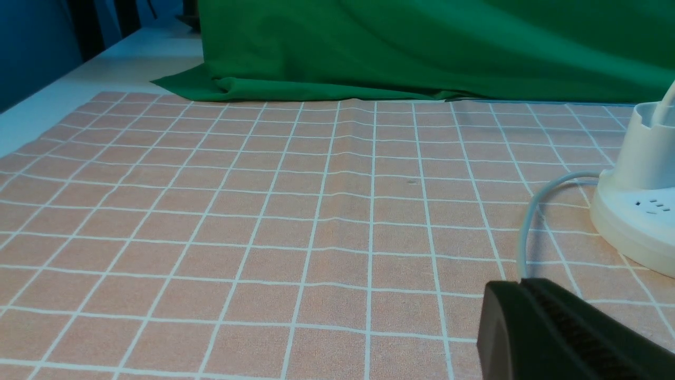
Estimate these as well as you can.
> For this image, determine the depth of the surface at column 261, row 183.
16.7 inches.
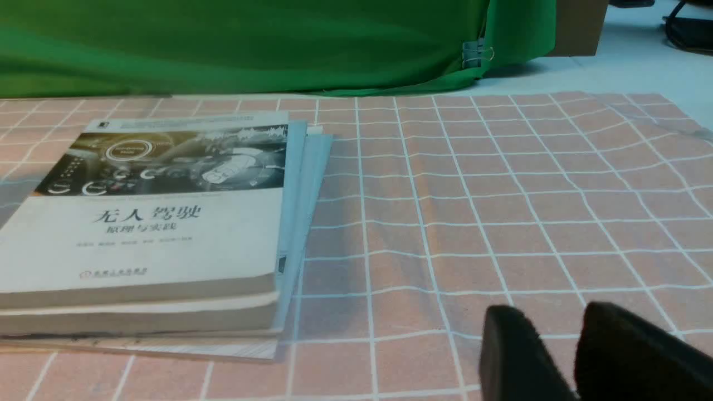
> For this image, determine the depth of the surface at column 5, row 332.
10.3 inches.
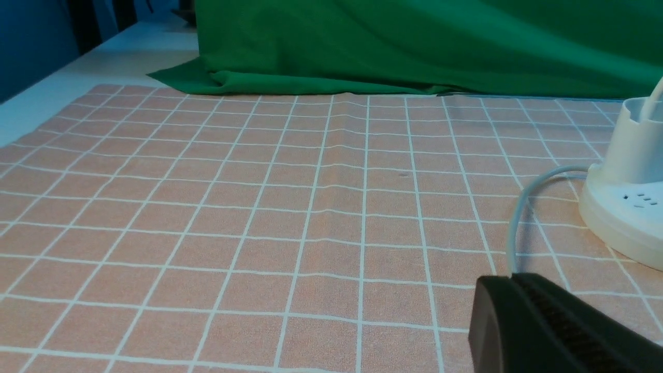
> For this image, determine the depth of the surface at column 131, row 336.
10.9 inches.
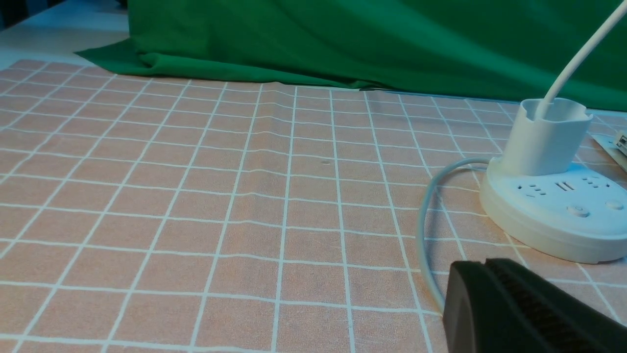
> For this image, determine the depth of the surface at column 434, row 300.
11.6 inches.
